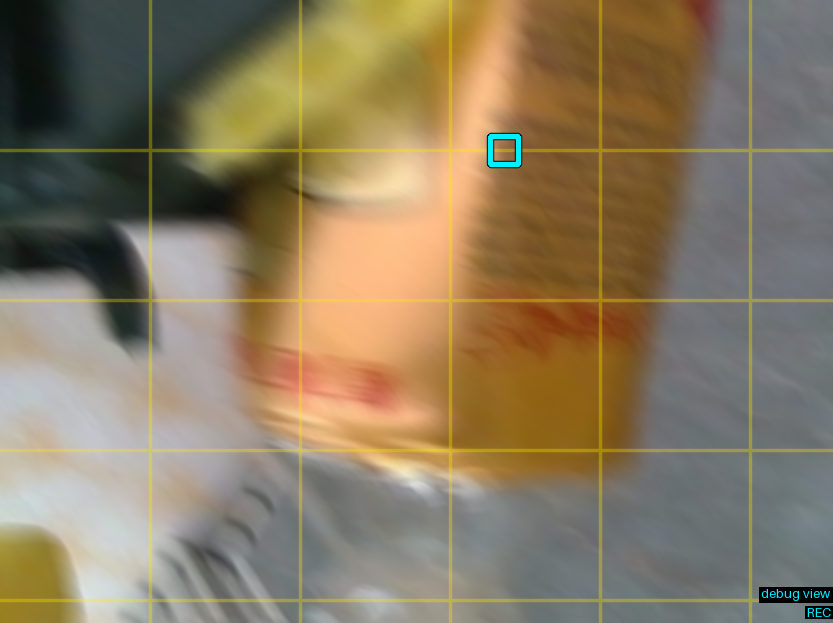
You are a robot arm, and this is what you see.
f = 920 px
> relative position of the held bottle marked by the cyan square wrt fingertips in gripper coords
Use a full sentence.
The move that takes the tool tip to the held bottle marked by the cyan square, in its own frame, is 0.1 centimetres to the left, 3.2 centimetres up and 4.0 centimetres forward.
